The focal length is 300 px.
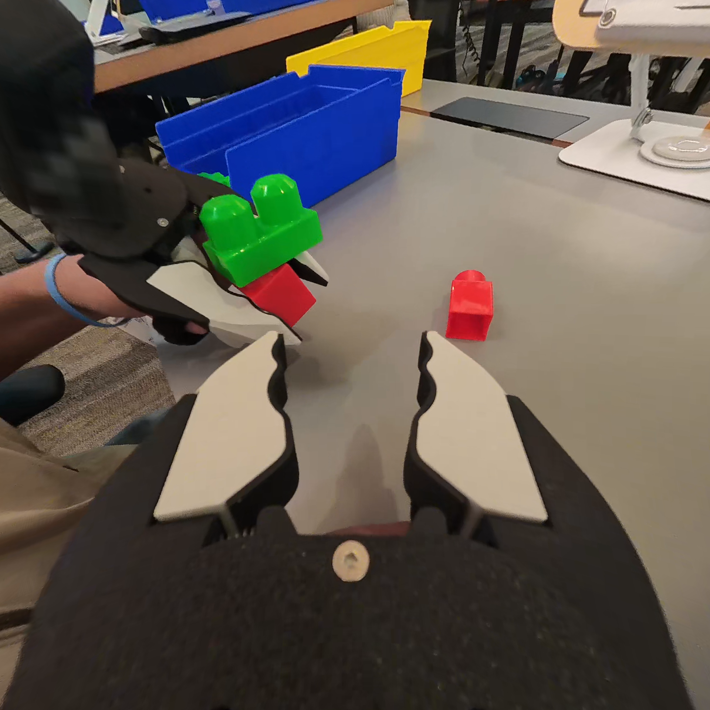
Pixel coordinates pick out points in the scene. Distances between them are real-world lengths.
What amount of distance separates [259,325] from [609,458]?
22.8 cm

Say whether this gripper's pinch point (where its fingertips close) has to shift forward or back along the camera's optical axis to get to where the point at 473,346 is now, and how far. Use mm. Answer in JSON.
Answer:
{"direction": "forward", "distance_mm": 100}

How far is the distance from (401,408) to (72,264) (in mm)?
258

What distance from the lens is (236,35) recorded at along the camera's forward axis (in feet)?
1.875

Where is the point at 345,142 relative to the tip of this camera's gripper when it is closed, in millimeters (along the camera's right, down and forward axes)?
(-12, -271, 251)

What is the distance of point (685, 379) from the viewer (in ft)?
0.665

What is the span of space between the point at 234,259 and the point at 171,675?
0.157 meters

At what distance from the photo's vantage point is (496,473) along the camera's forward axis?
0.221 feet

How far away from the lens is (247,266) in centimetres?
16.5

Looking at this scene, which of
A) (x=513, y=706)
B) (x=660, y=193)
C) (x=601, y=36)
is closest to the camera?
(x=513, y=706)

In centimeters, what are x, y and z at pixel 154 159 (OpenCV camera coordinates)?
(-51.4, -50.0, 76.3)

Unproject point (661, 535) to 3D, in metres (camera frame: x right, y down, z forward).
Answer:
(0.160, 0.095, 0.156)

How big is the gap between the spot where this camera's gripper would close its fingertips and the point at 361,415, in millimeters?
95

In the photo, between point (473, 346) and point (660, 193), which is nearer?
point (473, 346)

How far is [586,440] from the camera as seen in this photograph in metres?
0.189

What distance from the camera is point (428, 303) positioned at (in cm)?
28.0

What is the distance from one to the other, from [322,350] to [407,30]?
70.3 cm

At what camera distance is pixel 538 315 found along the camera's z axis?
0.253 metres

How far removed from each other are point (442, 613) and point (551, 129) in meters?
0.637

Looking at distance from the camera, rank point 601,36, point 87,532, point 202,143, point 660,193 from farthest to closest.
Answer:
point 202,143 > point 660,193 > point 601,36 > point 87,532

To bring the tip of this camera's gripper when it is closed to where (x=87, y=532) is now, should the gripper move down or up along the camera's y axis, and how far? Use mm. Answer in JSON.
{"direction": "down", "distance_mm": 43}

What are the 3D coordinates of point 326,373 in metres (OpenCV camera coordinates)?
(-0.024, 0.016, 0.249)

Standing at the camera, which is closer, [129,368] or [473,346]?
[473,346]

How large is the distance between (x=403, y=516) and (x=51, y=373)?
440mm

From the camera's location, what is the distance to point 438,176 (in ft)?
1.388

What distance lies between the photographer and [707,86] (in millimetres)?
1571

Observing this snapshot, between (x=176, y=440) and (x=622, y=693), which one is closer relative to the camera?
(x=622, y=693)
